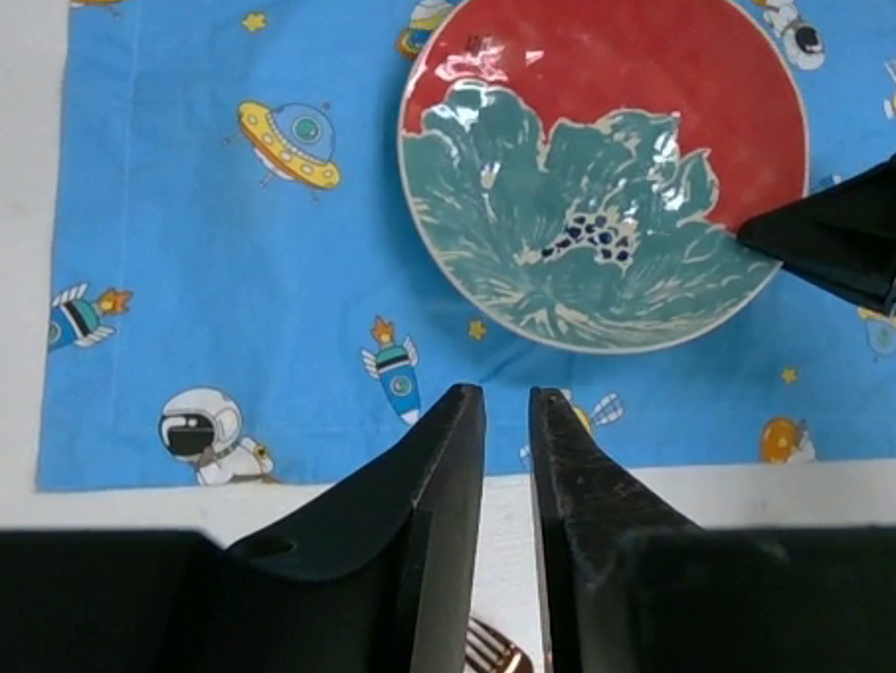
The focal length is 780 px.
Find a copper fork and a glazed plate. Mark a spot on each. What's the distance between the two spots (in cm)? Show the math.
Copper fork: pixel (493, 654), depth ≈ 40.8 cm
Glazed plate: pixel (598, 117), depth ≈ 42.5 cm
Difference across the image ≈ 29.3 cm
Depth difference = 42.5 - 40.8 = 1.7 cm
Straight-line distance = √(difference across the image² + depth difference²) = √(29.3² + 1.7²) = 29.3 cm
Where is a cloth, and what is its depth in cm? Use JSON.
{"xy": [256, 325], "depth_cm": 37.9}
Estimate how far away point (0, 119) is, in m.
0.347
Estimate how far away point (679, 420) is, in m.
0.466
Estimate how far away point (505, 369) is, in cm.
42.6
